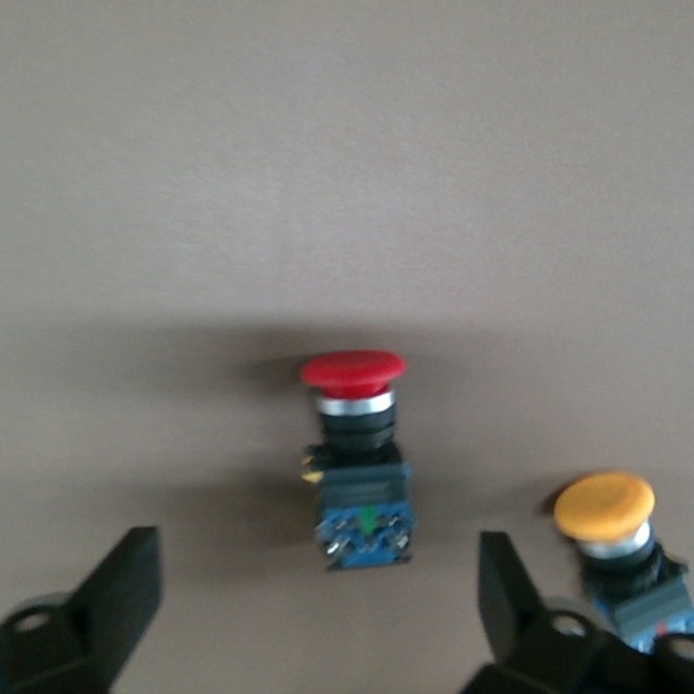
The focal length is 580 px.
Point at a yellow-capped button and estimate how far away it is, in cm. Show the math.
Pixel: (602, 508)
Opposite edges: (556, 506), (653, 506)
Span in pixels = 653 - 556 = 97 px
Actual span: about 3.7 cm
Distance = focal length * actual span / span in pixels = 580 * 3.7 / 97 = 22.1 cm
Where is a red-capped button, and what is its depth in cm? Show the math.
Pixel: (347, 374)
Opposite edges: (301, 374), (401, 374)
Span in pixels = 401 - 301 = 100 px
Actual span: about 3.8 cm
Distance = focal length * actual span / span in pixels = 580 * 3.8 / 100 = 22.0 cm
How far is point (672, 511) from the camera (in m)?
0.258
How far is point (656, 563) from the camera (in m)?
0.236
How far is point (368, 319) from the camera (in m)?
0.239
